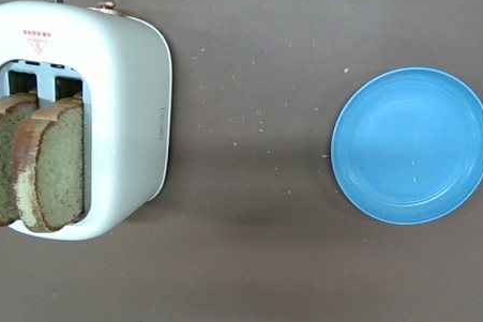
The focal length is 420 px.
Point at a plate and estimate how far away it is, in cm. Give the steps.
Pixel: (412, 135)
Opposite edges: (411, 67), (411, 224)
Apparent size = 224 - 67 = 157 px
True size: about 19.9 cm
Distance = focal length * true size / apparent size = 420 * 19.9 / 157 = 53.2 cm
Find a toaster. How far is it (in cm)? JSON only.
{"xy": [55, 47], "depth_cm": 35.7}
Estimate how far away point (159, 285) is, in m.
0.599
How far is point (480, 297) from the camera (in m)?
0.593
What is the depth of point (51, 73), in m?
0.368
